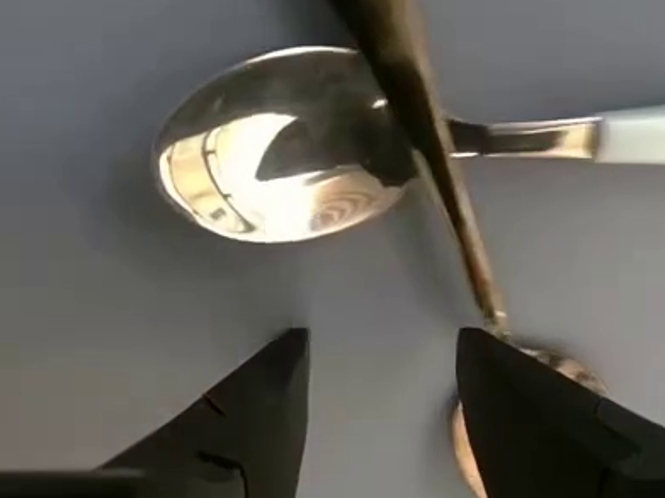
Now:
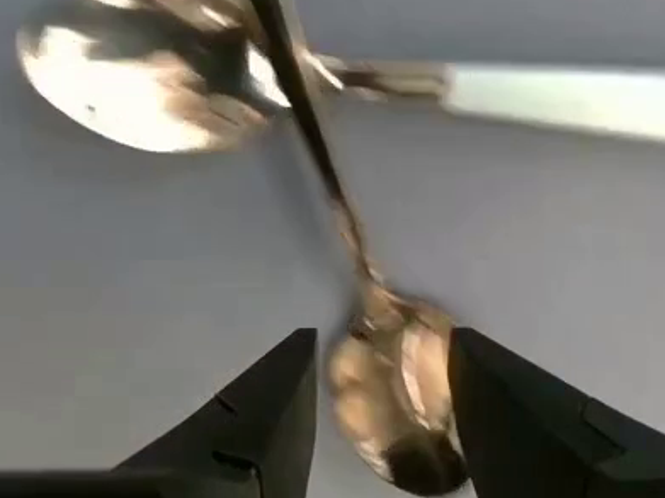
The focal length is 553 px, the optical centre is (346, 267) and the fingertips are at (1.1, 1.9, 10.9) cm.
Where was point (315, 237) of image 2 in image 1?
[446, 304]
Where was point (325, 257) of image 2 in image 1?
[454, 321]
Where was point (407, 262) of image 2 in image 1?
[535, 313]
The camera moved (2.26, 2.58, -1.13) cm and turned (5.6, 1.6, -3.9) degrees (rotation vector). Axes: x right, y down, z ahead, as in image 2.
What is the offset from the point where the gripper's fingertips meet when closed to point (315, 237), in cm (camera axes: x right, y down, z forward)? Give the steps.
Match in image 1: (446, 304)
Lens distortion: small
Without the rotation = (446, 304) rotated by (-5.6, -1.6, 3.9) degrees = (427, 365)
Parallax in y = 365 - 237 = 128 px
Pixels from centre = 365 - 267 = 98 px
Depth = (focal length × move down - pixels from centre × move ahead) / parallax = (553 × 2.58 - 98 × (-1.13)) / 128 = (1426.74 - (-110.74)) / 128 = 1537.48 / 128 = 12.0 cm
Right of the camera = (x - centre x) × depth / focal length = (315 - 346) × 12.0 / 553 = -0.7 cm
Down from the camera = (y - centre y) × depth / focal length = (237 - 267) × 12.0 / 553 = -0.7 cm
From the fingertips = (right, down, depth) - fingertips = (-0.7, -0.7, 12.0) - (1.1, 1.9, 10.9) = (-1.8, -2.6, 1.1) cm
Would the fingertips close on that exact spot? no
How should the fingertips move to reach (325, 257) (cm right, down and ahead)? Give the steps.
Match in image 1: (454, 321)
Lens distortion: small
Without the rotation = (454, 321) rotated by (-5.6, -1.6, 3.9) degrees = (434, 383)
Parallax in y = 383 - 257 = 126 px
Pixels from centre = 383 - 267 = 116 px
Depth = (focal length × move down - pixels from centre × move ahead) / parallax = (553 × 2.58 - 116 × (-1.13)) / 126 = (1426.74 - (-131.08)) / 126 = 1557.82 / 126 = 12.4 cm
Right of the camera = (x - centre x) × depth / focal length = (325 - 346) × 12.4 / 553 = -0.5 cm
Down from the camera = (y - centre y) × depth / focal length = (257 - 267) × 12.4 / 553 = -0.2 cm
From the fingertips = (right, down, depth) - fingertips = (-0.5, -0.2, 12.4) - (1.1, 1.9, 10.9) = (-1.6, -2.1, 1.5) cm
Would the fingertips close on that exact spot? no
